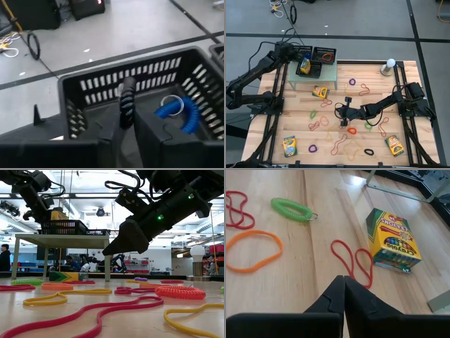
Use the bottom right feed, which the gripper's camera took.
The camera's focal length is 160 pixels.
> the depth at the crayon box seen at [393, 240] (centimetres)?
The crayon box seen at [393, 240] appears at a camera distance of 24.6 cm.
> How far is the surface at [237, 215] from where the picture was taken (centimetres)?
Seen from the camera, the surface at [237, 215] lies at a depth of 19.7 cm.
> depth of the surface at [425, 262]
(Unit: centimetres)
The surface at [425, 262] has a depth from the camera of 29.1 cm.
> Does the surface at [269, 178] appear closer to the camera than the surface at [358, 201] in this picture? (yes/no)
yes
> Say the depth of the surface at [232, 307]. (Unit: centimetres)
The surface at [232, 307] sits 13.6 cm from the camera.
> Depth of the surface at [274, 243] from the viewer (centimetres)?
The distance between the camera and the surface at [274, 243] comes out to 19.3 cm.
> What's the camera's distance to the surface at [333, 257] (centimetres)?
From the lens, the surface at [333, 257] is about 21.7 cm away.
